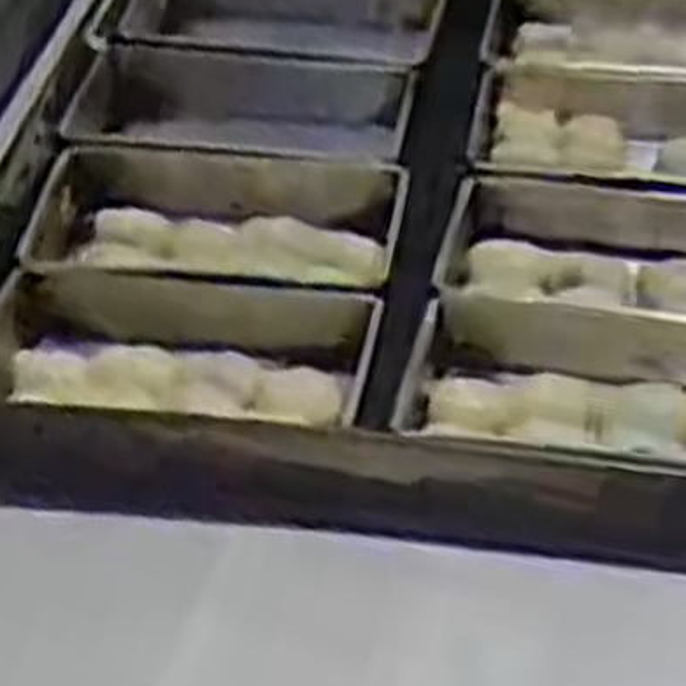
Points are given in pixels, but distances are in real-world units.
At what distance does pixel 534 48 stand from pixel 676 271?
210 mm

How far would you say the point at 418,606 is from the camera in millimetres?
606

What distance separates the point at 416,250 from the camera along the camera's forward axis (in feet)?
2.843

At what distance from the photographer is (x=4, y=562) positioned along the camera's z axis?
65.3 cm

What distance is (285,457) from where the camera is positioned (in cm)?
62.6

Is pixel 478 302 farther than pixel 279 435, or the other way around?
pixel 478 302

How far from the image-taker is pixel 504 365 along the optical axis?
0.687 m

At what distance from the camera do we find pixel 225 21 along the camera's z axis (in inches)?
38.43

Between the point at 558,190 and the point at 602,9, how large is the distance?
7.99 inches

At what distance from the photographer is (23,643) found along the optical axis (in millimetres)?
660

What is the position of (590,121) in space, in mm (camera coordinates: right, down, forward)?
(153, -136, 818)

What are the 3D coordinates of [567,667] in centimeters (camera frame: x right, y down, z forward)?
(10.4, 15.1, 59.7)

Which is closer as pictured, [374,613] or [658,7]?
[374,613]

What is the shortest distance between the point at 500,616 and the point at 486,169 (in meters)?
0.274

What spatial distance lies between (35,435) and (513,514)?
0.239 m

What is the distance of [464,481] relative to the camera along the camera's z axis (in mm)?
613

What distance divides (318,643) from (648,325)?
0.233m

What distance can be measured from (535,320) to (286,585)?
18.9 centimetres

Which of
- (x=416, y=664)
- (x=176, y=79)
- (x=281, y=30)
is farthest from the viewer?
(x=281, y=30)

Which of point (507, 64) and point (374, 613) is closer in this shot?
point (374, 613)

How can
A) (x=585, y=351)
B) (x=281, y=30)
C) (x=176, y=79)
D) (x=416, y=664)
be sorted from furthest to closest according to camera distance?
1. (x=281, y=30)
2. (x=176, y=79)
3. (x=585, y=351)
4. (x=416, y=664)

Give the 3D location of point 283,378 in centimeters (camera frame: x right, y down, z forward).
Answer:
(-3.1, 1.9, 68.9)

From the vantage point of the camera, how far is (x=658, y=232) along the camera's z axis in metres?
0.741
